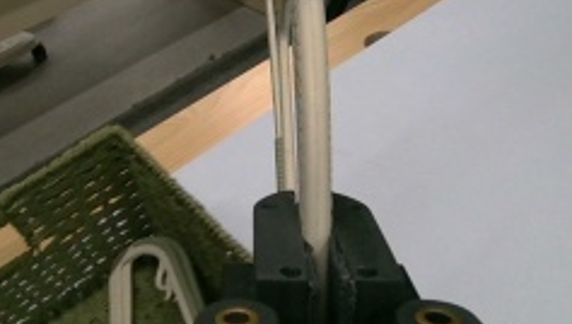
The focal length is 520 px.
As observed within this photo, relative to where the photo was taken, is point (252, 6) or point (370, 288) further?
point (252, 6)

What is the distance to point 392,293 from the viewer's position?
7.9 cm

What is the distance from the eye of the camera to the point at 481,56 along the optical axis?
0.578m

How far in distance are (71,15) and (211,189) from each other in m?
1.838

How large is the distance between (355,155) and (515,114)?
157 mm

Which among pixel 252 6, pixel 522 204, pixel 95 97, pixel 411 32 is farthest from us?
pixel 252 6

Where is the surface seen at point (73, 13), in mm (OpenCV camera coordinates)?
(-829, -577, 2032)

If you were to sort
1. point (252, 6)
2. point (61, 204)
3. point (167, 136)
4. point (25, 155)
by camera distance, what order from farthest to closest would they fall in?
point (252, 6) > point (25, 155) > point (167, 136) > point (61, 204)

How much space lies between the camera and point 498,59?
1.880ft

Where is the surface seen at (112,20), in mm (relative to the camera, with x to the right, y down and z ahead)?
(-653, -527, 1963)

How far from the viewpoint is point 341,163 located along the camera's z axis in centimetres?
47.7

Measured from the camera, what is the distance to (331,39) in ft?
2.170

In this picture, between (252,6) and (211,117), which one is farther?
(252,6)

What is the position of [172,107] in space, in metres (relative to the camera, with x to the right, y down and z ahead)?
(-0.338, -0.159, 1.549)

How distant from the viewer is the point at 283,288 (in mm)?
78

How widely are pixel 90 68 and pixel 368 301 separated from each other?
5.967ft

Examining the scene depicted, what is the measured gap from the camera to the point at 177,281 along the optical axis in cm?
34.0

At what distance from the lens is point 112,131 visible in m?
0.341

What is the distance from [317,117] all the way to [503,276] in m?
0.339

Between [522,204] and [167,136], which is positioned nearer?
[522,204]

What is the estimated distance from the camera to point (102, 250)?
1.255ft

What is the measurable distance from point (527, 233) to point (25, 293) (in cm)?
37.4

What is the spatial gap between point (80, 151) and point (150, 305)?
124 mm
